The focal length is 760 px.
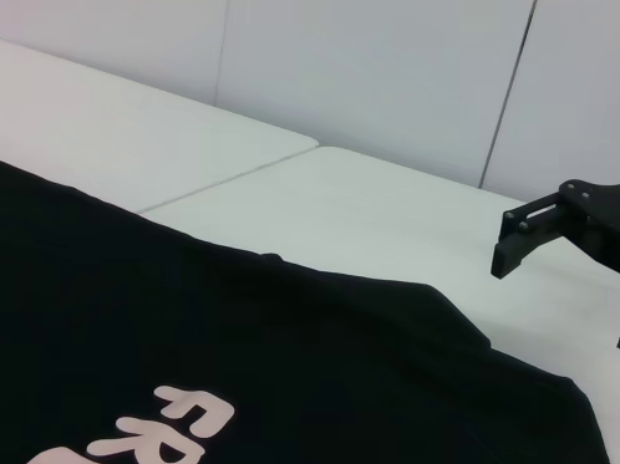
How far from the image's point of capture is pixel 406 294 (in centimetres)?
52.3

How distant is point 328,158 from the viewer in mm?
879

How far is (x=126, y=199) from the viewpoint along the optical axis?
64.1cm

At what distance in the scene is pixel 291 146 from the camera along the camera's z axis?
0.899m

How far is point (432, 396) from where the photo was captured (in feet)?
1.357

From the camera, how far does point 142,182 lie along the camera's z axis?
69.0 cm

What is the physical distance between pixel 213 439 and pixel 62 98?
652 mm

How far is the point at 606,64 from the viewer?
80.5 centimetres

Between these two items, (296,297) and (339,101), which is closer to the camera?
(296,297)

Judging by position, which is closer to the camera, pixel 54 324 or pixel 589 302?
pixel 54 324

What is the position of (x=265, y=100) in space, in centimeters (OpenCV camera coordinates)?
(-5.7, -17.1, 98.1)

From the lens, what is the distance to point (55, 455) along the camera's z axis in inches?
12.66

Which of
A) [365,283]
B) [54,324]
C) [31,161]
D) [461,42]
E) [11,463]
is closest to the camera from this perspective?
[11,463]

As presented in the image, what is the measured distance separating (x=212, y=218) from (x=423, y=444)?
32.2cm

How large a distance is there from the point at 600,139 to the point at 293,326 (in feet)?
1.677

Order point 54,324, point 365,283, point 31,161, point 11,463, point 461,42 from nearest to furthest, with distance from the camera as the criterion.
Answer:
point 11,463
point 54,324
point 365,283
point 31,161
point 461,42

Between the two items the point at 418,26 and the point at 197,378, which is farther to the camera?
the point at 418,26

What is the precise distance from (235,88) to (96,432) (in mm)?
711

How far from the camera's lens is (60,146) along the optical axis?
2.411ft

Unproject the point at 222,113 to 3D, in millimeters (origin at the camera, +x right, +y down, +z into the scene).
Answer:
(-113, -153, 978)

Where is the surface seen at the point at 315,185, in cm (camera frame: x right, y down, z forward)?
(0.6, -4.7, 77.5)

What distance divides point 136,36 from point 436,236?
1.813ft

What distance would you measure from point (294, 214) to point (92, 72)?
0.503 metres
